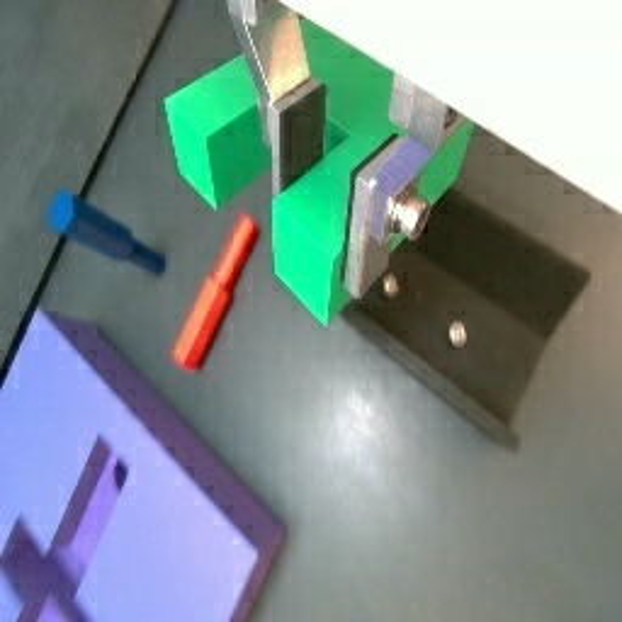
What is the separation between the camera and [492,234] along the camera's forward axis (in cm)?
23.0

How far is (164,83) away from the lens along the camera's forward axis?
0.366 m

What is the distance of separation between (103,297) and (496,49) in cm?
36.5

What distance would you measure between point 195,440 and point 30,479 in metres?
0.123

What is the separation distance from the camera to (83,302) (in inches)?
14.14

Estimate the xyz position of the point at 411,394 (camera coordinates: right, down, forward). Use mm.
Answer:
(75, 42, 263)

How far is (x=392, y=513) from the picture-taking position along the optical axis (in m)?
0.257

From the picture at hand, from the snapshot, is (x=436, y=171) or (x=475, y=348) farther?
(x=475, y=348)

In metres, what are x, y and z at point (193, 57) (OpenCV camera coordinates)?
(-0.105, -0.183, 0.359)

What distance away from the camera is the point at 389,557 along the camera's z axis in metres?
0.253

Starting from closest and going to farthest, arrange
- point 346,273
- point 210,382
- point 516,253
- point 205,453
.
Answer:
point 346,273, point 516,253, point 205,453, point 210,382

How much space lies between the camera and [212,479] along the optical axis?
26.3cm

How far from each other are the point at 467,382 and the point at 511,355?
1.17 inches

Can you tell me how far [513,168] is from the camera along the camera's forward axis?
262 millimetres

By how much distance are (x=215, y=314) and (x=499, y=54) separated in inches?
10.29

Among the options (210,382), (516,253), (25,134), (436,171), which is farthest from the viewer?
(25,134)

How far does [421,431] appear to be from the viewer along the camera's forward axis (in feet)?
0.847

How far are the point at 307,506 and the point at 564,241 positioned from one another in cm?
22.1

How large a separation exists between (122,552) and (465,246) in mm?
271

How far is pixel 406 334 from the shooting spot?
0.262 metres

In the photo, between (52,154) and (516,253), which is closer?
(516,253)

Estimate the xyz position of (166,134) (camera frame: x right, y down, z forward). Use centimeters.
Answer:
(-12.9, -12.6, 35.6)

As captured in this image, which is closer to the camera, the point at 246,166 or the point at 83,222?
the point at 246,166
